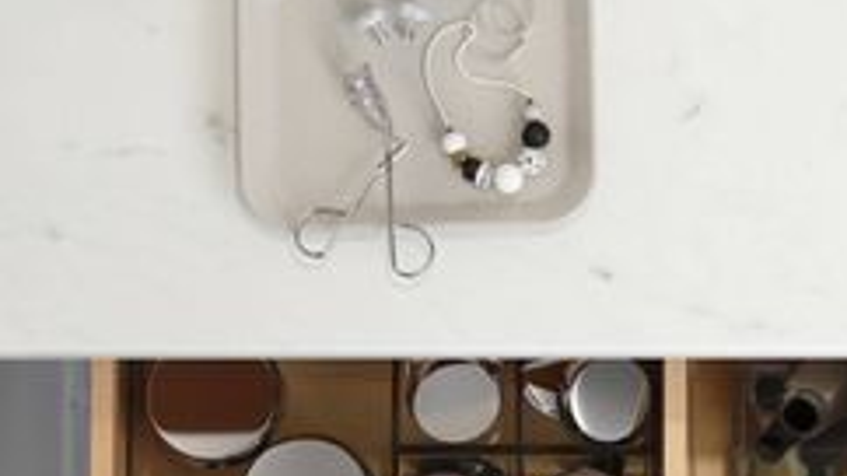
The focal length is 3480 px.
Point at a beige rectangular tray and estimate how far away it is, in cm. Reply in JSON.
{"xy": [341, 141], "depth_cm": 163.7}
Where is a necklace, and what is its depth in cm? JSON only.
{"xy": [530, 110], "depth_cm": 163.2}
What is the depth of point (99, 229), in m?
1.60
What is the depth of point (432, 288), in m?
1.60
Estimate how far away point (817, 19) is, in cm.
160.2
